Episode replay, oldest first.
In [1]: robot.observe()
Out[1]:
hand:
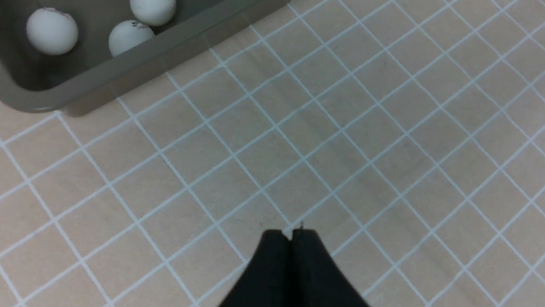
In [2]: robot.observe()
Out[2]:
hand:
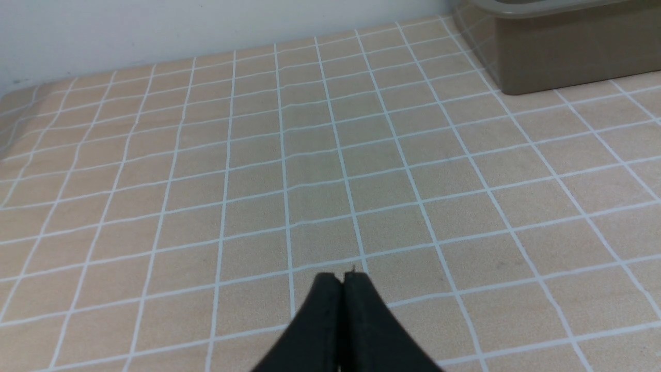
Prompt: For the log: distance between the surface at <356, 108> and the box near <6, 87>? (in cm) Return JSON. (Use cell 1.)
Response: {"value_cm": 28.5}

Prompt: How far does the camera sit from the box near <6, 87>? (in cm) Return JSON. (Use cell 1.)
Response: {"value_cm": 31.6}

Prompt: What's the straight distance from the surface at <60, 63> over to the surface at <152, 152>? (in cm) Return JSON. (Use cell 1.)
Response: {"value_cm": 11.4}

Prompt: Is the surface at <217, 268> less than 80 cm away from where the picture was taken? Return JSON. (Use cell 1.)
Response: {"value": true}

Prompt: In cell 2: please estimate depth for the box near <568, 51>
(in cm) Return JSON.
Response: {"value_cm": 36.5}

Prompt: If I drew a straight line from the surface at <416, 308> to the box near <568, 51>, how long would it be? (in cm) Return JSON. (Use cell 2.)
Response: {"value_cm": 24.3}

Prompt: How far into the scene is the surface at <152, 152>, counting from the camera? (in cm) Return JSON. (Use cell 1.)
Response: {"value_cm": 40.7}

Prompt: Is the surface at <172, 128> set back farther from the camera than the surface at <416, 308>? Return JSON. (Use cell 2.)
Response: {"value": true}

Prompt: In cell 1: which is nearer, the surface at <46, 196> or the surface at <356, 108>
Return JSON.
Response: {"value": "surface at <46, 196>"}

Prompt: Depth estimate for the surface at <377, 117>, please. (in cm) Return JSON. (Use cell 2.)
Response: {"value_cm": 41.0}

